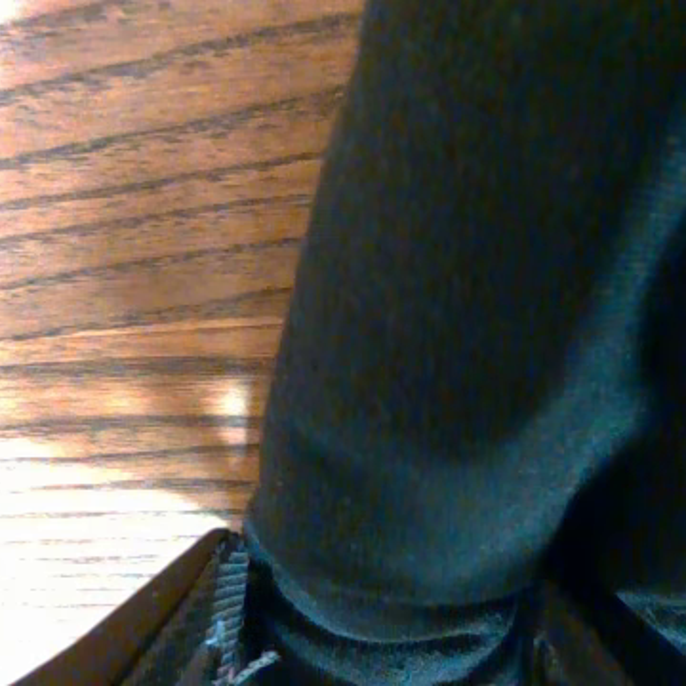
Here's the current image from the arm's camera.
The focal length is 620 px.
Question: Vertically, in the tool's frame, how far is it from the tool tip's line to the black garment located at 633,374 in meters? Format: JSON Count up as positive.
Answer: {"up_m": 0.032}

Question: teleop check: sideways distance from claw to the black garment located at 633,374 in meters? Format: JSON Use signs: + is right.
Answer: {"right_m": 0.035}

